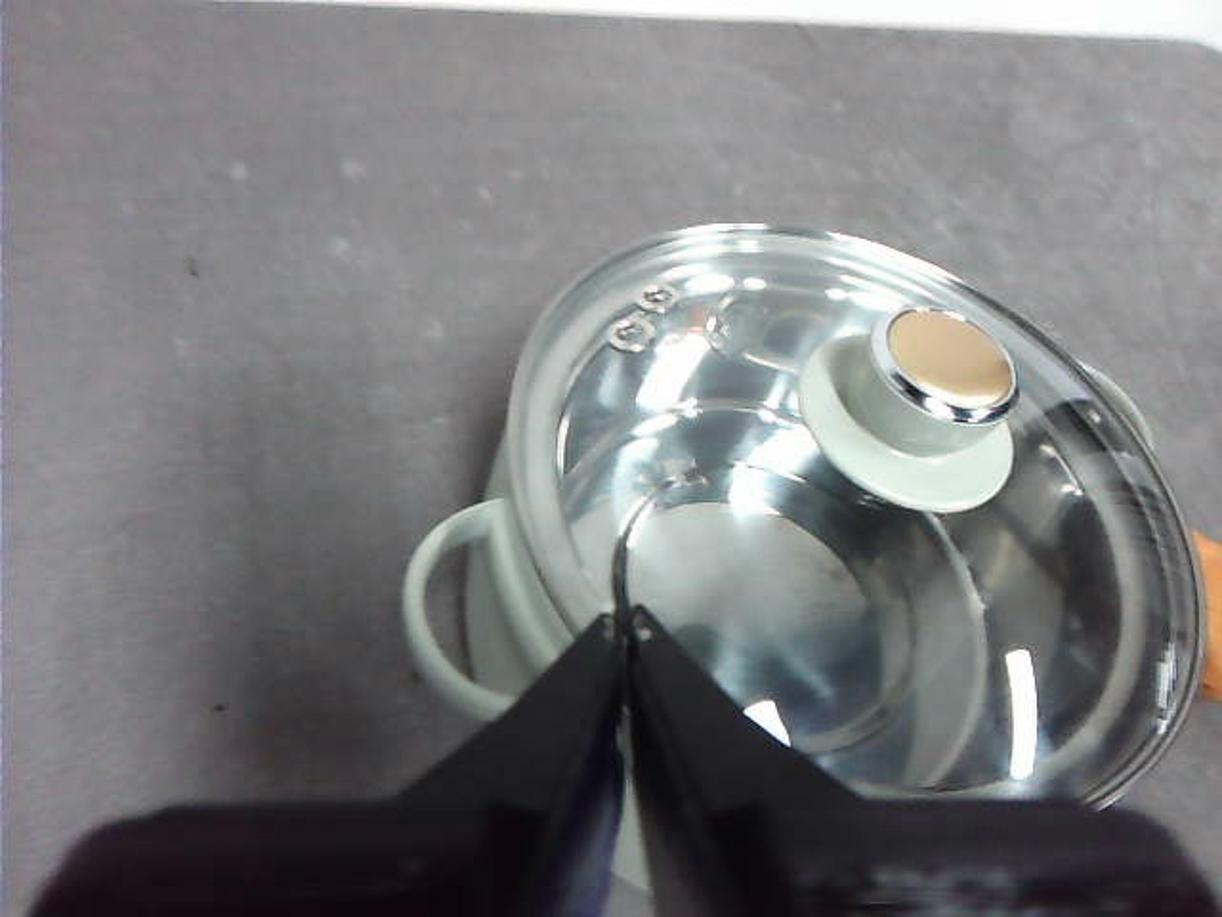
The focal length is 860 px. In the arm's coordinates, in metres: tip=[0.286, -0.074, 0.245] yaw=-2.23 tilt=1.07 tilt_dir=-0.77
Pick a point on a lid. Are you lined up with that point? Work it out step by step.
Lid: at (919, 505)
Going straight down, the gripper lands: below the image
Gap right in the image ≈ 0.102 m
Gap up in the image ≈ 0.089 m
Image right, in the arm's axes = (cos(yaw), sin(yaw)) = (cos(-2.23), sin(-2.23)) = (-0.612, -0.790)
Image up, in the arm's axes = (-sin(yaw), cos(yaw)) = (0.790, -0.612)
Move = gap right × image right + gap up × image up = 0.102 × (-0.612, -0.790) + 0.089 × (0.790, -0.612) = (0.008, -0.135) m
New position = tip + move = (0.286, -0.074) + (0.008, -0.135) = (0.294, -0.209) m
Length of the move = √(0.008² + (-0.135)²) = 0.135 m
Lined up (within 0.02 m)? 0.135 ≥ 0.02, so no
